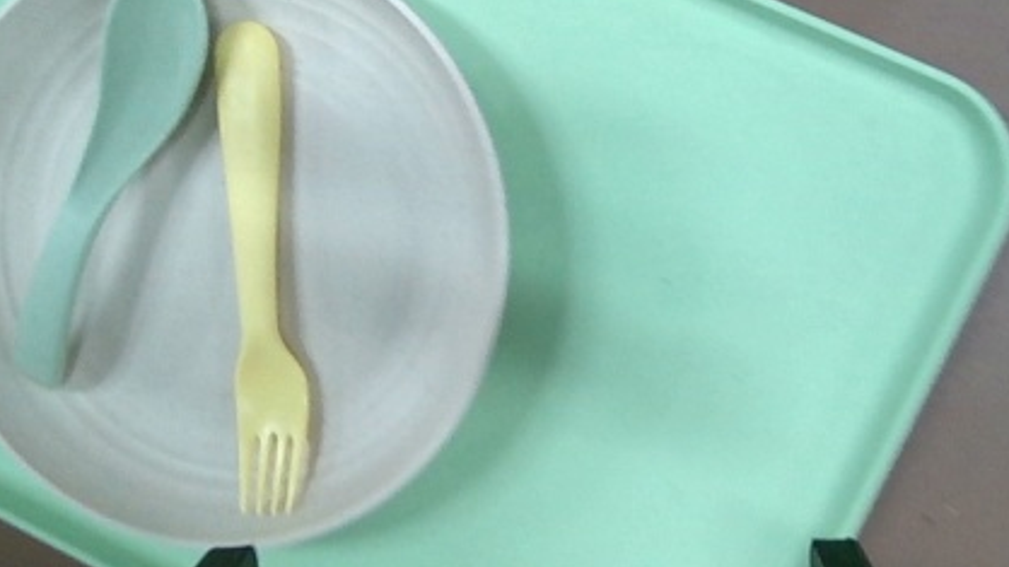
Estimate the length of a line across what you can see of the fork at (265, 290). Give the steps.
Physical size ≈ 16.2 cm
Edge pixels: (250, 22), (278, 511)
Size in pixels = √((278 - 250)² + (511 - 22)²) = 490 px
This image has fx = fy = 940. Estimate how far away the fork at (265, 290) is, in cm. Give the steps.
Distance from the camera = focal length · physical size / size in pixels = 940 · 16.2 / 490 = 31.1 cm
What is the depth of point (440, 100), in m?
0.300
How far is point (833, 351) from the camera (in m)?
0.294
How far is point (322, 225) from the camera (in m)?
0.313
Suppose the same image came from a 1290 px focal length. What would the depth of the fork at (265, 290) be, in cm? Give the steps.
Distance from the camera = focal length · physical size / size in pixels = 1290 · 16.2 / 490 = 42.6 cm
